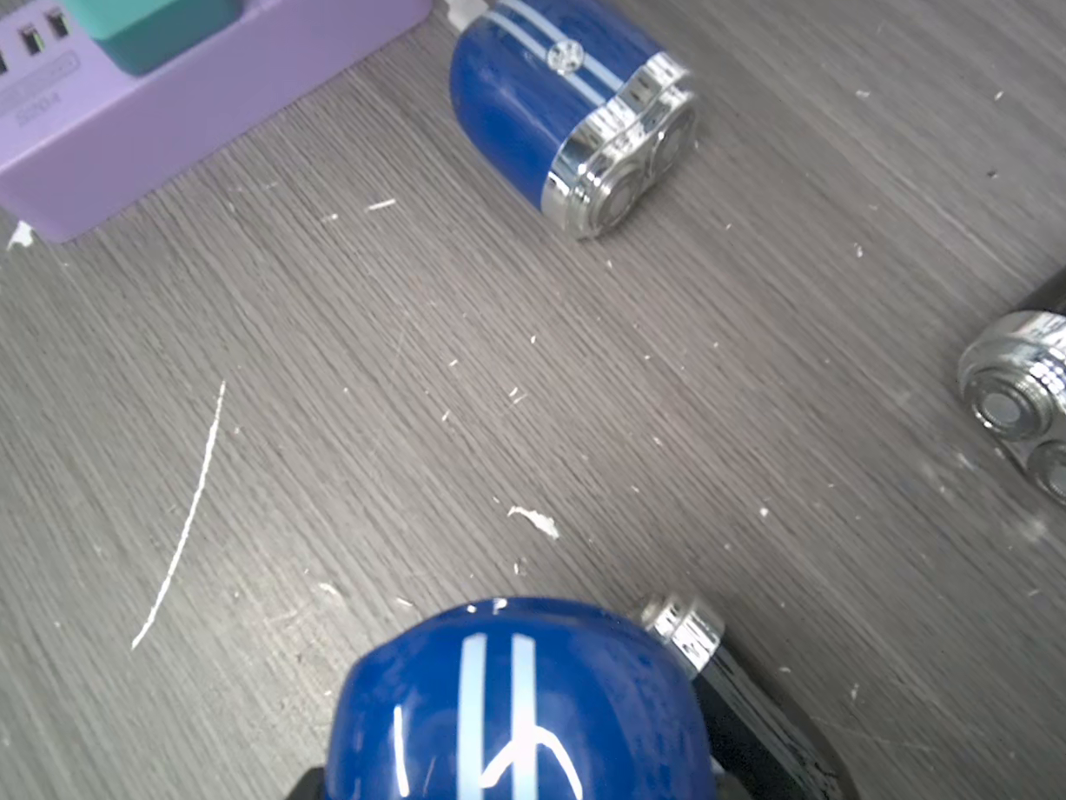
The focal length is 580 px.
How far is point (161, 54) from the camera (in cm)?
17.2
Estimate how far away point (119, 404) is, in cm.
18.8
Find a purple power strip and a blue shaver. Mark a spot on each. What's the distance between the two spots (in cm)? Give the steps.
Purple power strip: pixel (68, 135), depth ≈ 17.4 cm
Blue shaver: pixel (572, 91), depth ≈ 15.9 cm
Difference in the image plane ≈ 15.0 cm
Depth difference = 17.4 − 15.9 = 1.5 cm
Distance = √(difference in the image plane² + depth difference²) = √(15.0² + 1.5²) = 15.1 cm
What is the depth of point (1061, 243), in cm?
17.6
